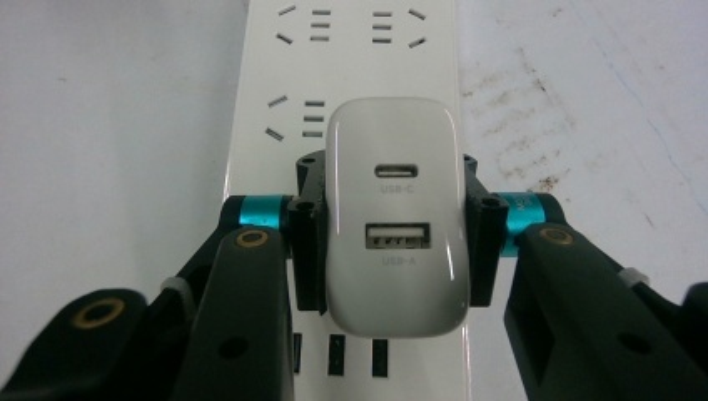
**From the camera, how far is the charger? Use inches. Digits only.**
3.4

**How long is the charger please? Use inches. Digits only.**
2.3

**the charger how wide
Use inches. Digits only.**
1.3

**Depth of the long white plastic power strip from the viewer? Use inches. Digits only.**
5.7

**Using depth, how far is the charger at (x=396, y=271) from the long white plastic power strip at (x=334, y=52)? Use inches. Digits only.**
3.8

